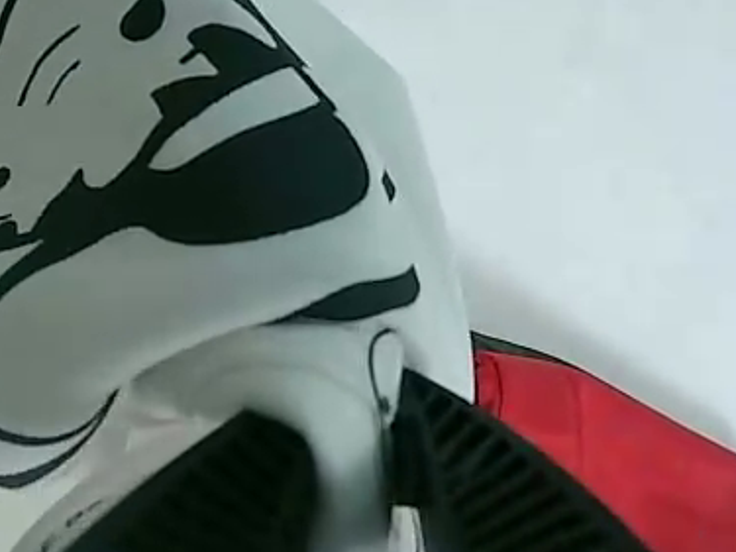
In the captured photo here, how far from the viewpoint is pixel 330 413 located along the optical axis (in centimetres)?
12.4

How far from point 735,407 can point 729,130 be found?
103 millimetres

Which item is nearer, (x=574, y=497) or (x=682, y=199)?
(x=574, y=497)

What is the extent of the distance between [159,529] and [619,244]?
0.24 metres

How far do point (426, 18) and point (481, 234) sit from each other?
0.07m

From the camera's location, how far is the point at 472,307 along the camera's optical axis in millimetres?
293

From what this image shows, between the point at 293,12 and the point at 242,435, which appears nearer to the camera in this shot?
the point at 242,435

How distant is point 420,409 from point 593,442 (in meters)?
0.16

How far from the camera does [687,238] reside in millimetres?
316

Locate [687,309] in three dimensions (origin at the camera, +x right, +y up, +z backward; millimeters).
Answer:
(117, -12, -318)

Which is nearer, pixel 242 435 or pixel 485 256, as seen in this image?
pixel 242 435

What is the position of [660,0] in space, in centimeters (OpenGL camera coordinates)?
(10.4, 9.8, -30.8)

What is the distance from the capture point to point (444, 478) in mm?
109

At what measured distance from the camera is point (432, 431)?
0.12 m

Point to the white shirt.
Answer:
(69, 167)

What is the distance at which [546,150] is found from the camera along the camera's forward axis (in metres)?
0.30

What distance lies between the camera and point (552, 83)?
0.30 m

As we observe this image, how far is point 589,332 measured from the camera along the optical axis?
30.6 centimetres
